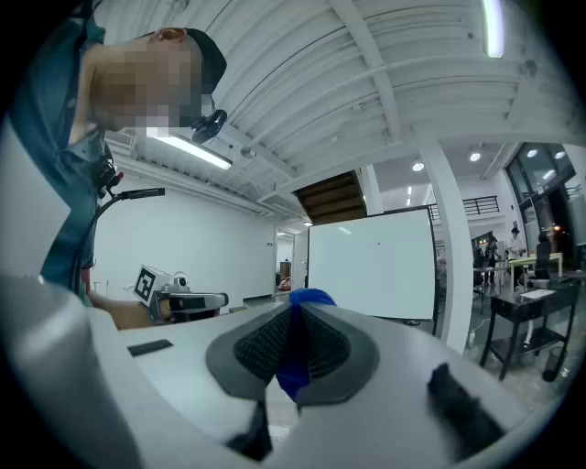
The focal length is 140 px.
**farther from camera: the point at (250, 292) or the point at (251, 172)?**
The point at (250, 292) is the farther one.

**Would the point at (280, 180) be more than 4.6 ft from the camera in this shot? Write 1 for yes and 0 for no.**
1

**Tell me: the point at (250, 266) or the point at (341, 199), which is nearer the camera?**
The point at (341, 199) is closer to the camera.

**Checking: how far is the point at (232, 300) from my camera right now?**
I'd estimate 9 ft.

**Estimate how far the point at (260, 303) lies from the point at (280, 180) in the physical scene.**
Straight line: 9 ft.

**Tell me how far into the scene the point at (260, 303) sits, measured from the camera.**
That's 10 ft.

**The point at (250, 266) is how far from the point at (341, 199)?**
Around 8 ft.

